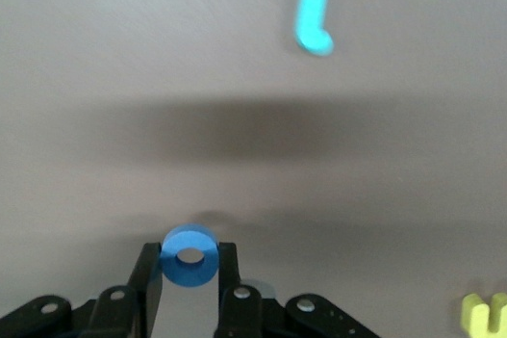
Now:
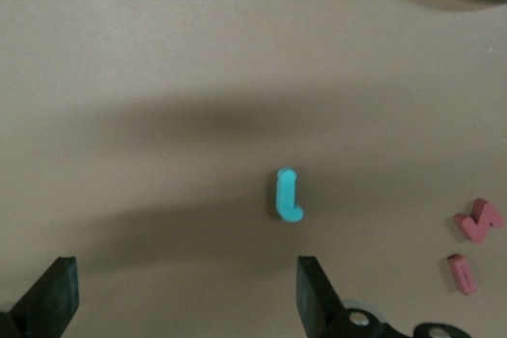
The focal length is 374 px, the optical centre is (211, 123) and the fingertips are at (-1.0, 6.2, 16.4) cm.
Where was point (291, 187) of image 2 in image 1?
out of view
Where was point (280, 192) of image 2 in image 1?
[305, 4]
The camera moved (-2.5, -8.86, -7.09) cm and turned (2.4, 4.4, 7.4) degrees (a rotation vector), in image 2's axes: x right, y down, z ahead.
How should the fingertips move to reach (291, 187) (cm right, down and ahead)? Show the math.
Match in image 1: out of view, so can't triangulate
Estimated depth ≈ 22.7 cm
Right of the camera = (x - centre x) · depth / focal length = (291 - 211) · 22.7 / 374 = 4.9 cm
Down from the camera = (y - centre y) · depth / focal length = (187 - 123) · 22.7 / 374 = 3.9 cm
Offset = (right, down, depth) - fingertips = (4.9, 3.9, 22.7) - (-1.0, 6.2, 16.4) = (5.9, -2.3, 6.3) cm
Would closing now pinch that exact spot? no
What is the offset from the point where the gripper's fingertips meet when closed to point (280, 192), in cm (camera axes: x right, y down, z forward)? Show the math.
Match in image 1: (305, 4)
Lens distortion: small
With the camera's turn undone = (305, 4) rotated by (-2.4, -4.4, -7.4) degrees = (260, 14)
Parallax in y = 14 - 192 = -178 px
Pixels from centre = 14 - 123 = -109 px
Depth = (focal length · move down - pixels from centre · move ahead) / parallax = (374 · (-8.86) - (-109) · (-7.09)) / (-178) = (-3313.64 - 772.81) / (-178) = -4086.45 / (-178) = 23.0 cm
Right of the camera = (x - centre x) · depth / focal length = (280 - 211) · 23.0 / 374 = 4.2 cm
Down from the camera = (y - centre y) · depth / focal length = (192 - 123) · 23.0 / 374 = 4.2 cm
Offset = (right, down, depth) - fingertips = (4.2, 4.2, 23.0) - (-1.0, 6.2, 16.4) = (5.2, -2.0, 6.6) cm
Would closing now pinch that exact spot? no
